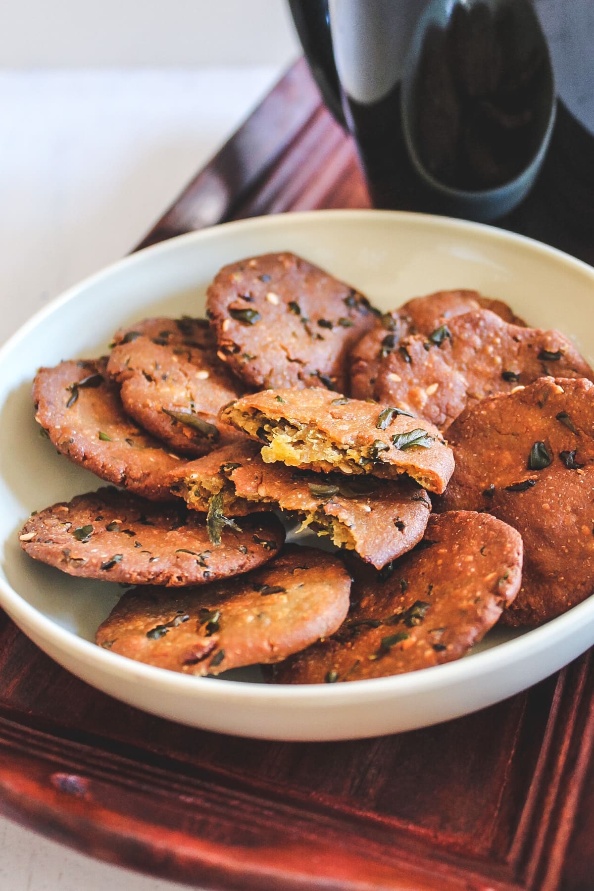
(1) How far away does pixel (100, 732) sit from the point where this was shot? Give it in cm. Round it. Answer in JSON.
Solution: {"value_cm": 28}
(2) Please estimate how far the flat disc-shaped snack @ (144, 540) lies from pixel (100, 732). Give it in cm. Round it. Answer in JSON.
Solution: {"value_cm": 4}
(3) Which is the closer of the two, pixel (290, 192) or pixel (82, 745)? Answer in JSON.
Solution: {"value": "pixel (82, 745)"}
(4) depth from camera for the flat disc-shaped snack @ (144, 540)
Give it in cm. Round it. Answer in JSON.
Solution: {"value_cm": 29}
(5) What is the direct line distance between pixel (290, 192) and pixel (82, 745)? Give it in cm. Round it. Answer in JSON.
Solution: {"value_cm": 21}
